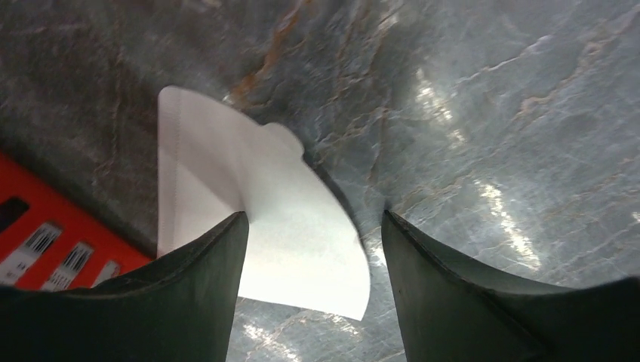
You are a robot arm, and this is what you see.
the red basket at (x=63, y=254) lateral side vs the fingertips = Left.
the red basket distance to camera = 5.0in.
